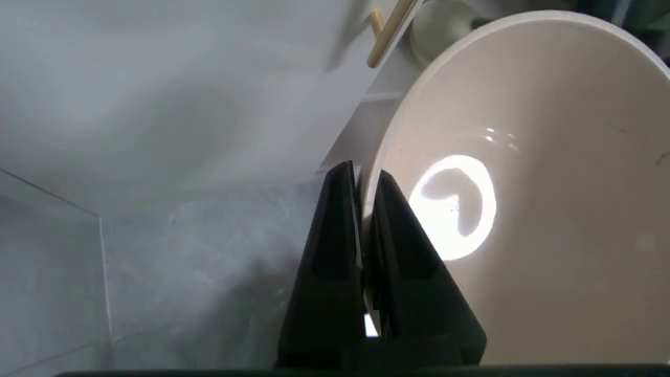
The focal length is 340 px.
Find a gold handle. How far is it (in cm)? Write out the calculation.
Position in the image: (387, 30)
Edge pixels: (369, 19), (395, 34)
Size in the image = √((395 − 369)² + (34 − 19)²) = 30 px
True size ≈ 2.3 cm
Depth = focal length × true size ÷ size in the image = 340 × 2.3 ÷ 30 = 26.1 cm
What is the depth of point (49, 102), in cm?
25.4
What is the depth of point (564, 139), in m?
0.156
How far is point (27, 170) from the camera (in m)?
0.356
